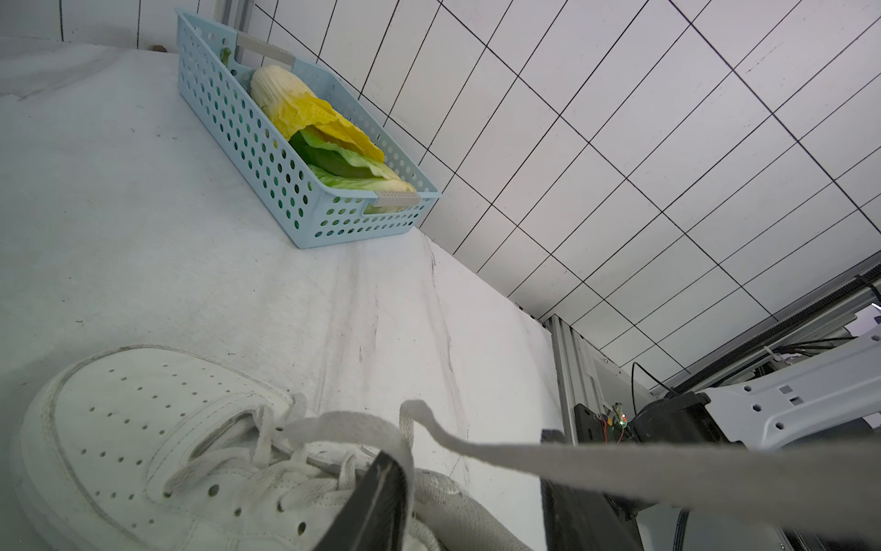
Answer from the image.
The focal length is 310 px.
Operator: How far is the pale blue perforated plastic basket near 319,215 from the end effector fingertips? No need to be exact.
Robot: Looks like 10in.
